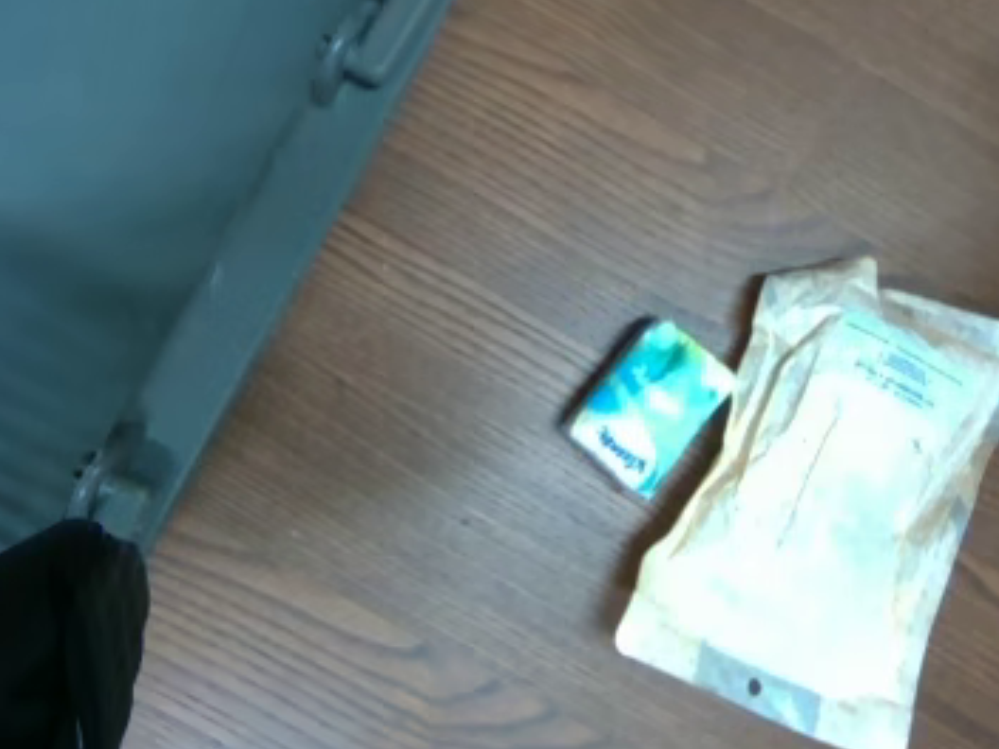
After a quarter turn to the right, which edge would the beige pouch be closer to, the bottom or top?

bottom

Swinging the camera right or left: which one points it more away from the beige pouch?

left

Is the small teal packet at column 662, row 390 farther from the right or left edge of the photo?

left

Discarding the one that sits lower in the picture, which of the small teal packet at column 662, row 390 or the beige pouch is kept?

the small teal packet

